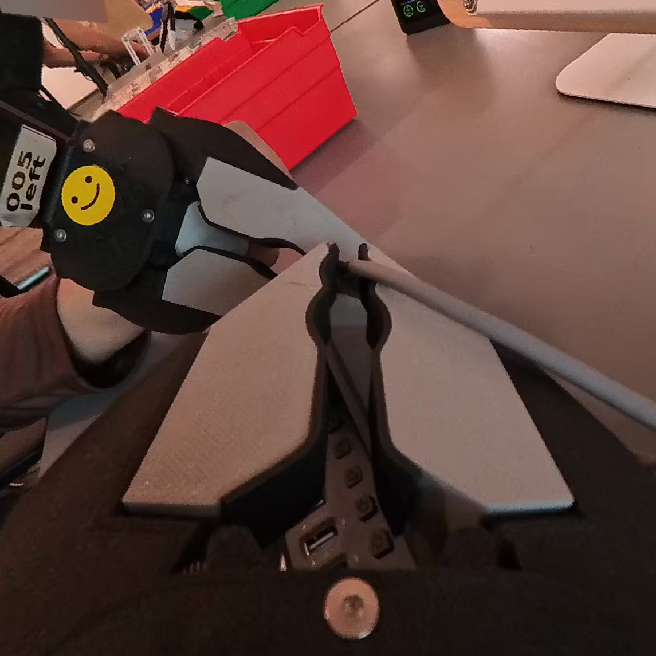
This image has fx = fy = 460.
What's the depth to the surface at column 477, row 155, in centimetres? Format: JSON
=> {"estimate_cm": 31.4}
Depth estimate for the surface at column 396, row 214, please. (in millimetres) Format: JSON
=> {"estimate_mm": 317}
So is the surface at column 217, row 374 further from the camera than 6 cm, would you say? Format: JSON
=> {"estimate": true}
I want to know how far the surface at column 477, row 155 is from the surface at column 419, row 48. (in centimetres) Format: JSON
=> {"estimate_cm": 26.3}
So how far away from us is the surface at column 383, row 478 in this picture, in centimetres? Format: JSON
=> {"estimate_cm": 7.8}
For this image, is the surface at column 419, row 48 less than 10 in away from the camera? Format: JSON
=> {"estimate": false}
